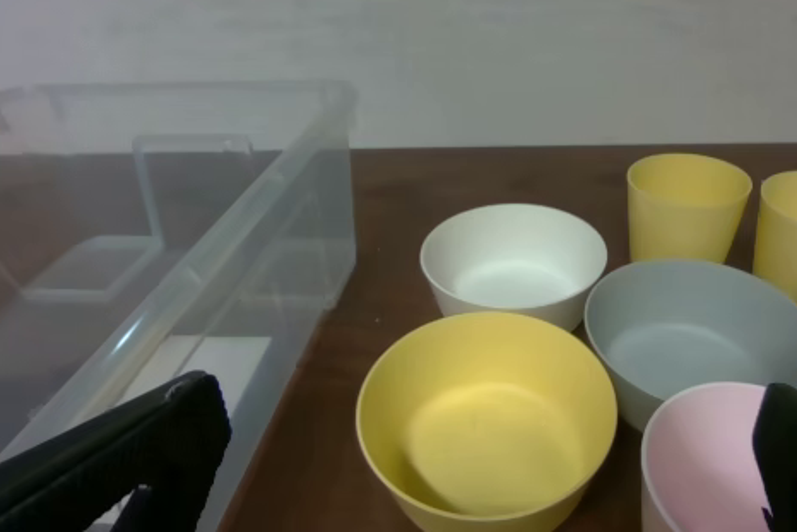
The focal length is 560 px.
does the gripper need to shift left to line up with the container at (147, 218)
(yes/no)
yes
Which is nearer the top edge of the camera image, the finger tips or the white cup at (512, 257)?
The white cup at (512, 257) is nearer the top of the camera image than the finger tips.
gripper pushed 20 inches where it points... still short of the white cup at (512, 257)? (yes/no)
no
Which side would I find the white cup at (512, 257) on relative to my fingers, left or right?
Right, I think.
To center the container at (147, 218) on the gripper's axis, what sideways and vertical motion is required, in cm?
It's 27.4 centimeters left and 11.2 centimeters down in the gripper's frame.
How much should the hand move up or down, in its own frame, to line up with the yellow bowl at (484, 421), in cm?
It's 14.8 centimeters down.
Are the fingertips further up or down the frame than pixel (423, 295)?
The fingertips are further down in the frame.
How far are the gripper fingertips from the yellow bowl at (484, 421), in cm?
21.3 centimeters.
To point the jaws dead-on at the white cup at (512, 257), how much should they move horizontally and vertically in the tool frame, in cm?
The alignment correction needed for the white cup at (512, 257) in the gripper's frame is 2.0 centimeters right and 12.3 centimeters down.
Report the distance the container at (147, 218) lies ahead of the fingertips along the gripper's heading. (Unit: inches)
13.2 inches along the approach axis.
